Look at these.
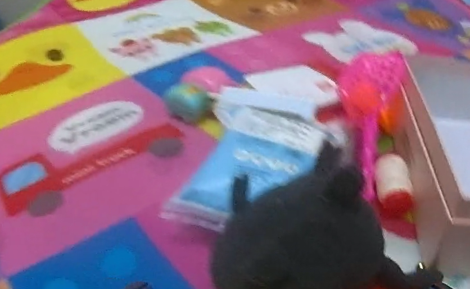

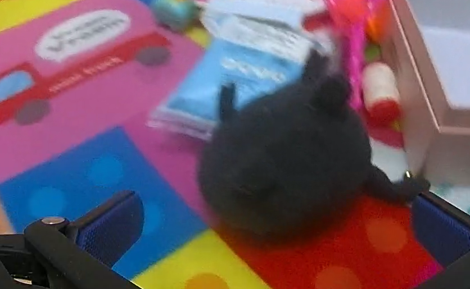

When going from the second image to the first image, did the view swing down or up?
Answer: up
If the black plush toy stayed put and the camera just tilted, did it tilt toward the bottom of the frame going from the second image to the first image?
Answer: no
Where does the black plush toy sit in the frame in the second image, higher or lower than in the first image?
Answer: higher
